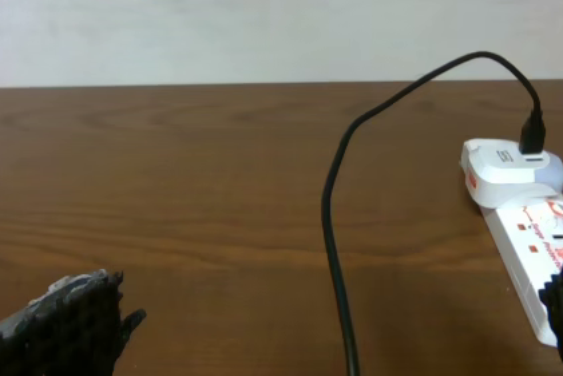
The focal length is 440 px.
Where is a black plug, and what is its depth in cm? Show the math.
Position in the image: (532, 138)
Endpoints: (529, 154), (536, 110)
Apparent size = √((536 - 529)² + (154 - 110)²) = 45 px
Real size ≈ 3.4 cm
Depth = focal length · real size / apparent size = 440 · 3.4 / 45 = 33.2 cm
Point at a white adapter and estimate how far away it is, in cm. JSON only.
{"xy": [514, 179], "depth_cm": 32.8}
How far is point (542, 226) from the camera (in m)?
0.31
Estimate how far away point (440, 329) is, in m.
0.27
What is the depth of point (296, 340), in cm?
27.0
